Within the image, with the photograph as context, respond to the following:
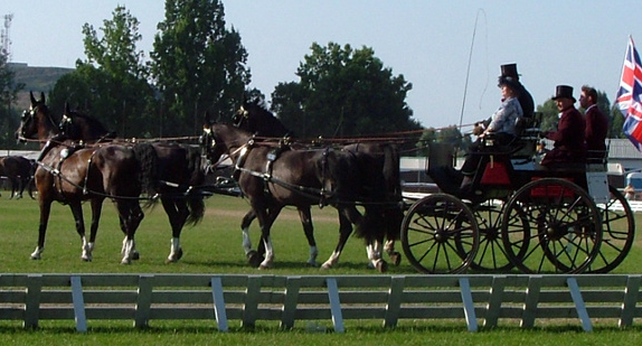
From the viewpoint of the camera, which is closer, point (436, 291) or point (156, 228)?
point (436, 291)

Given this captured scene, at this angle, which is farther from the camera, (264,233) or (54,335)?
(264,233)

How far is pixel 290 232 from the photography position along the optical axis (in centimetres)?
3454

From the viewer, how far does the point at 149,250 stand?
82.4ft

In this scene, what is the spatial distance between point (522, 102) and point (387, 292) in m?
3.02

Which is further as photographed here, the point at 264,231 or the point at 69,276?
the point at 264,231

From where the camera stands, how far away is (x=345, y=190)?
1939 centimetres

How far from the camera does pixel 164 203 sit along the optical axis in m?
21.9

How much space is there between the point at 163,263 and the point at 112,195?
1.44 metres

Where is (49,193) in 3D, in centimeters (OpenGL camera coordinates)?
(-476, -35, -2247)

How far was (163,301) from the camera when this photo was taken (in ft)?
44.6

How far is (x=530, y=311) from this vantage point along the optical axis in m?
14.3

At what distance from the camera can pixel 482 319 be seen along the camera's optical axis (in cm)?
1444

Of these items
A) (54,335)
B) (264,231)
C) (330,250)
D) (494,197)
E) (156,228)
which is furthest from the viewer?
(156,228)

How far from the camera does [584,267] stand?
50.2 feet

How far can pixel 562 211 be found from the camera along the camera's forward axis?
15.1 metres

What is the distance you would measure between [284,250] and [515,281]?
39.3 feet

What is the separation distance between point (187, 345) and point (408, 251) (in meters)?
3.73

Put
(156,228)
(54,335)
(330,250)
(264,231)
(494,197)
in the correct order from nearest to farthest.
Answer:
(54,335), (494,197), (264,231), (330,250), (156,228)

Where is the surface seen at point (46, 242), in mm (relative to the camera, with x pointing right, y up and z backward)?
(-5741, -1450, -26772)

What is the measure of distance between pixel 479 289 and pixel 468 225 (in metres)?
0.89

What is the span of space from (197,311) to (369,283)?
1918 mm

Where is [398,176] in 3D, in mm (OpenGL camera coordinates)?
(1166, -51, -19205)
